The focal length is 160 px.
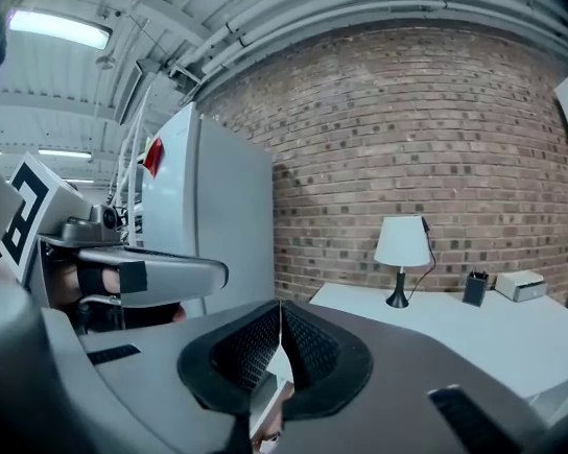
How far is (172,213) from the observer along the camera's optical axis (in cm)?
47.1

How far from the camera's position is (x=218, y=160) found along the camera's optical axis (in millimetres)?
558

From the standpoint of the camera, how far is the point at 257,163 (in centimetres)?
77.6

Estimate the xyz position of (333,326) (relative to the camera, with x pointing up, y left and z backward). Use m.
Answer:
(-0.053, -0.026, -0.075)

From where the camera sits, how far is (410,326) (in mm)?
403

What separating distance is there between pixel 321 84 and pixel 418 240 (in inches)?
40.45

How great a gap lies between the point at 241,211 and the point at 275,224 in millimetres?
336

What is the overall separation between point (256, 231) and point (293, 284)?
42.6cm

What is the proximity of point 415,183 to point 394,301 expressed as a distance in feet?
1.78

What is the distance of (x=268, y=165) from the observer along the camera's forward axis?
0.87 m

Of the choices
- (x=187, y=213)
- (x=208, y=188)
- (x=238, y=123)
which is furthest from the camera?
(x=238, y=123)

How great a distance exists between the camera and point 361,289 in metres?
0.72

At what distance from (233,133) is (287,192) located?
45.6 cm

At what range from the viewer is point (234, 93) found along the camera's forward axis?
1120mm

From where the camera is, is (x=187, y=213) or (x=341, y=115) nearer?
(x=187, y=213)

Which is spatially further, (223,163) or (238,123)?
(238,123)

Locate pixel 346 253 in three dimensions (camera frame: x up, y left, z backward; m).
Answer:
(-0.139, -0.325, -0.791)

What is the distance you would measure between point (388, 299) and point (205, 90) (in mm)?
2371

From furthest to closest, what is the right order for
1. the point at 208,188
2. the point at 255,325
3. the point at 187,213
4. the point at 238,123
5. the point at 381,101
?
the point at 238,123, the point at 381,101, the point at 208,188, the point at 187,213, the point at 255,325

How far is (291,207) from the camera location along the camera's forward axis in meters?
0.93

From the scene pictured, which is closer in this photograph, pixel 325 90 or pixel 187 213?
pixel 187 213

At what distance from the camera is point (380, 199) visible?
0.69 meters

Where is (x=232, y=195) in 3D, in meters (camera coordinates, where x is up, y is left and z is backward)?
(0.130, 0.216, -0.633)
